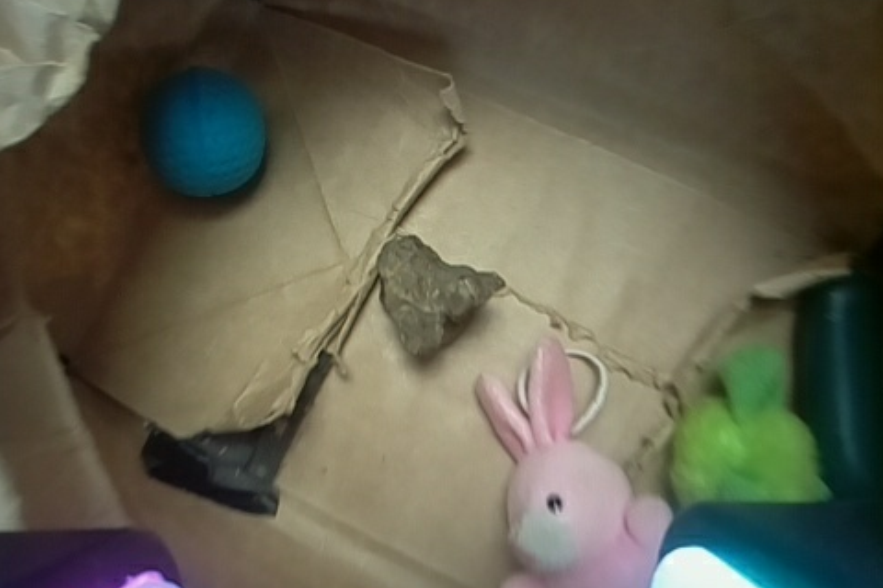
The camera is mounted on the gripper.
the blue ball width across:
3.7 cm
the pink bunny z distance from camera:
15.9 cm
